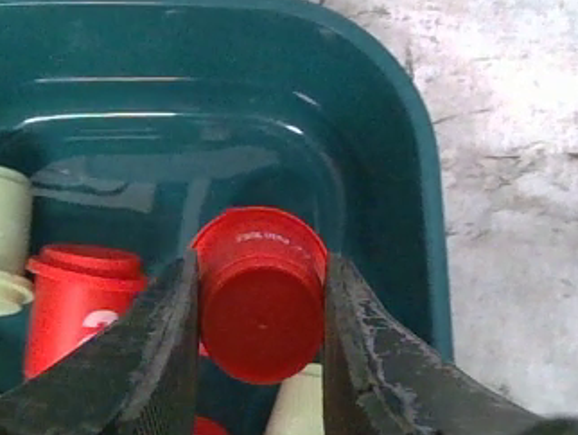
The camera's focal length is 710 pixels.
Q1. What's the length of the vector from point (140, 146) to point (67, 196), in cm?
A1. 3.1 cm

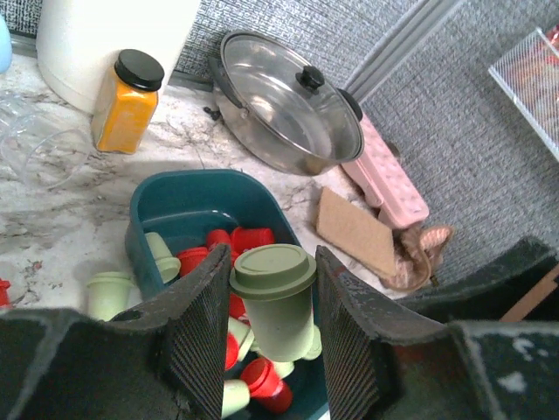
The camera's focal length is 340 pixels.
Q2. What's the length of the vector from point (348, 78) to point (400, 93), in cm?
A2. 12.3 cm

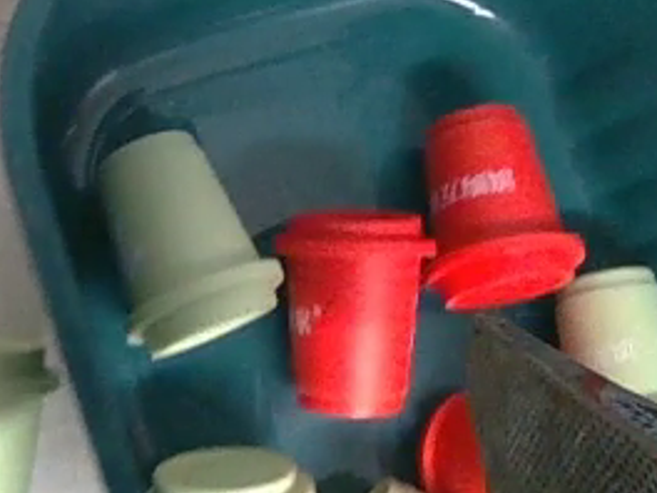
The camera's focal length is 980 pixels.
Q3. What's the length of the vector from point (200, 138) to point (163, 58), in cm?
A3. 2.1 cm

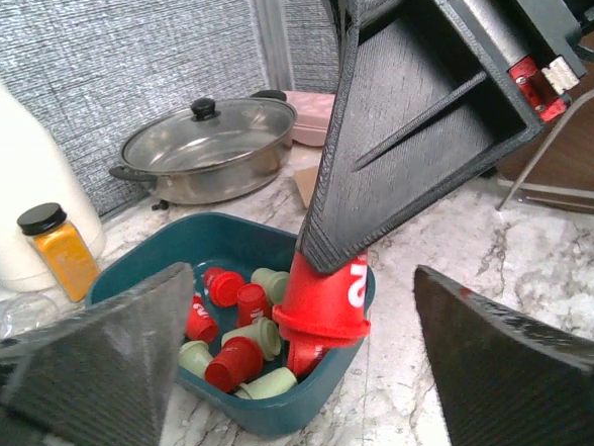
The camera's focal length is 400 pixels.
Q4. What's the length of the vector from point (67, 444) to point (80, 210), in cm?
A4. 46.7 cm

